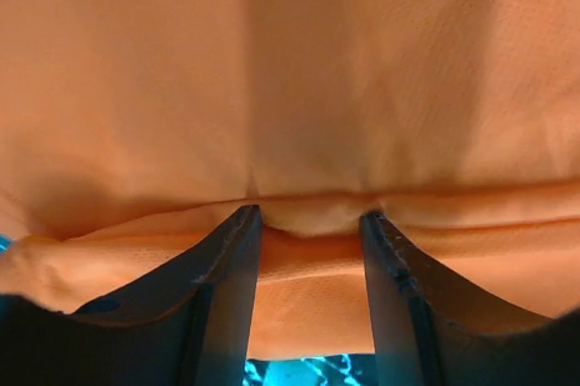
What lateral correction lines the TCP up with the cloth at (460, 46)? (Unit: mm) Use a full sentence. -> The arm's lateral step to align the jaws with the cloth at (460, 46) is 31 millimetres right.
